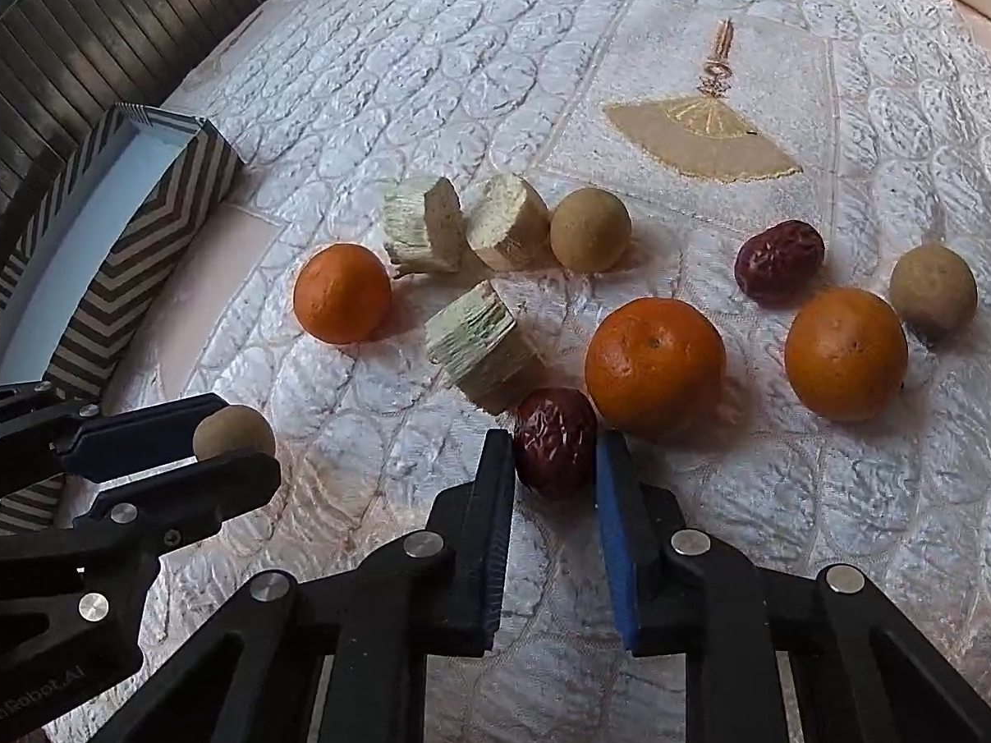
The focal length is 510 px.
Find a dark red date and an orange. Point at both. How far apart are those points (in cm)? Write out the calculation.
Dark red date: pixel (557, 438), depth ≈ 11.5 cm
Orange: pixel (655, 366), depth ≈ 10.8 cm
Offset across the image ≈ 2.7 cm
Depth offset = 11.5 − 10.8 = 0.7 cm
Distance = √(offset across the image² + depth offset²) = √(2.7² + 0.7²) = 2.8 cm
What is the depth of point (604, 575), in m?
0.113
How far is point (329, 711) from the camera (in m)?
0.044
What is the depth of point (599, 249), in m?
0.138
